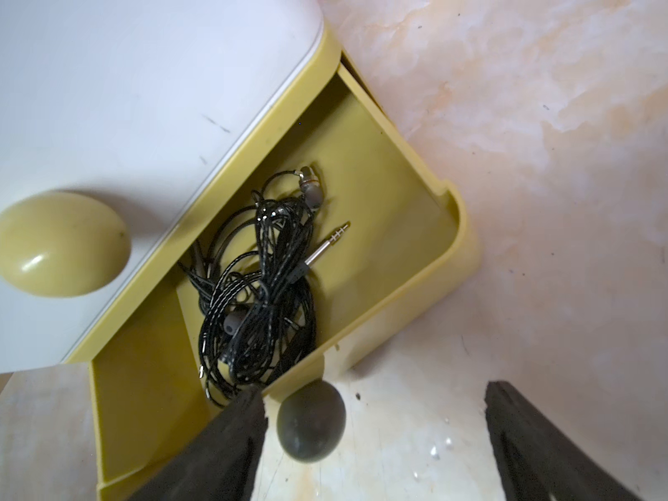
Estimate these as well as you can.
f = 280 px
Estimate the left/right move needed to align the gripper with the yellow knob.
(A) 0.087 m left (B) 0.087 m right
A
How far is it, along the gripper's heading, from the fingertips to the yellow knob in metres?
0.005 m.
